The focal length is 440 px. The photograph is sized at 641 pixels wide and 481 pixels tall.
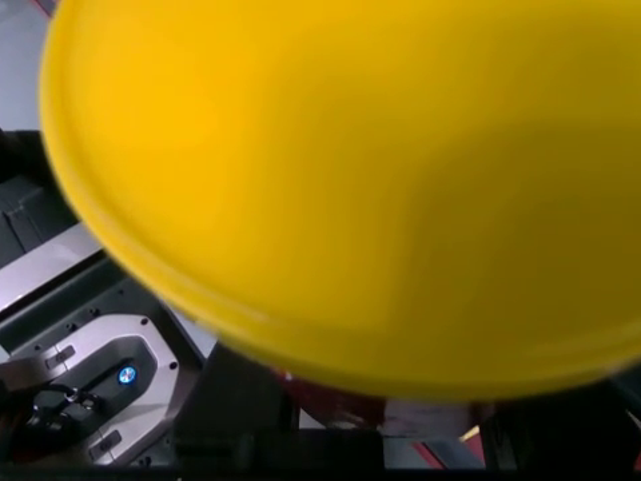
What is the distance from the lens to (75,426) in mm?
404

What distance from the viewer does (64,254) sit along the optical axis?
477mm

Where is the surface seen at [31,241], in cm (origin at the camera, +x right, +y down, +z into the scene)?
(-31.4, 0.1, 48.9)

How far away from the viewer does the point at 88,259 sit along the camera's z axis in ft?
1.563

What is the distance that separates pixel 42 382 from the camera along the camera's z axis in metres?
0.413

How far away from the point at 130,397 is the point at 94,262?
0.151 metres

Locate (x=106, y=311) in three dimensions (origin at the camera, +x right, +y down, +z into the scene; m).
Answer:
(-0.223, 0.075, 0.465)

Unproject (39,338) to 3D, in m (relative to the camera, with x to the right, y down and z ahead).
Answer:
(-0.284, 0.100, 0.455)

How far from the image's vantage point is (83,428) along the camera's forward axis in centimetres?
40.6

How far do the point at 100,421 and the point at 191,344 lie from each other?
4.03 inches

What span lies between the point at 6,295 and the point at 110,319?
0.109 metres

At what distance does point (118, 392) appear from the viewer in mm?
429

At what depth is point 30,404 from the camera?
0.386 m

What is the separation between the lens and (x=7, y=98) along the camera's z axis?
183.2 centimetres

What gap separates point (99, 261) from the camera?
481 millimetres
